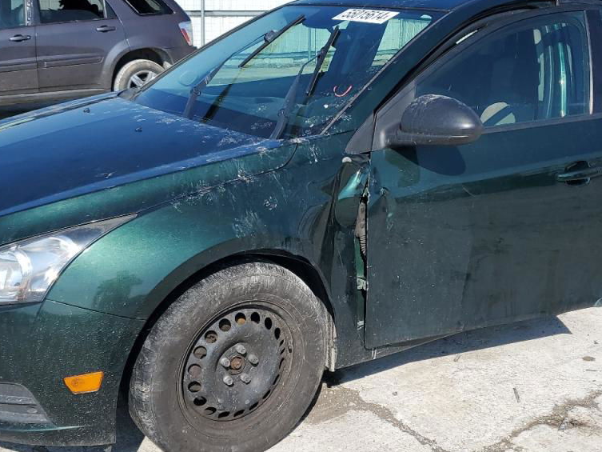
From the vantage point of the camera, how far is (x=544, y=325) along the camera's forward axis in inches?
167

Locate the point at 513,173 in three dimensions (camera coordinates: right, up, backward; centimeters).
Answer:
(88, 22, -322)

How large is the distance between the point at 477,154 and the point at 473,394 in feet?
3.56

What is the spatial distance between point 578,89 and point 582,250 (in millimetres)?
730

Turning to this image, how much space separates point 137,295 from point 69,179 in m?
0.52

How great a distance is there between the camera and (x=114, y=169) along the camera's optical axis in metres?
2.75

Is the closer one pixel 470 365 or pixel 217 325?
pixel 217 325

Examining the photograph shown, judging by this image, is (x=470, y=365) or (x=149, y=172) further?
(x=470, y=365)

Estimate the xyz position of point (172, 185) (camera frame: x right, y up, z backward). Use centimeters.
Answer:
(-43, 14, -264)

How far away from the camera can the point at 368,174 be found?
2.92 metres

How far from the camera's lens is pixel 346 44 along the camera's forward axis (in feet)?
11.1

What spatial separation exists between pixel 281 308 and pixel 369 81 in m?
0.96

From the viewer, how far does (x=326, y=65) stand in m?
3.31

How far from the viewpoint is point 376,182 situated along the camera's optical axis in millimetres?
2927

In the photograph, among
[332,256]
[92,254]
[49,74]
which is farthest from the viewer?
[49,74]

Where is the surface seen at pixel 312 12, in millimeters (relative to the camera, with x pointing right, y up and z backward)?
(59, 1050, -3859)

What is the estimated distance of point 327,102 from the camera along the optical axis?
3.09 meters

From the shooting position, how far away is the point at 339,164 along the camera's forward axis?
290cm

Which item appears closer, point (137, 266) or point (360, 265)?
point (137, 266)

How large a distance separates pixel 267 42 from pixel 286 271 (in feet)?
4.83

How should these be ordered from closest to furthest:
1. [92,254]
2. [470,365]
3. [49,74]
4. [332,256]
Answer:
[92,254] < [332,256] < [470,365] < [49,74]

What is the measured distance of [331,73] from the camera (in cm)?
325

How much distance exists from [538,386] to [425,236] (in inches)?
41.4
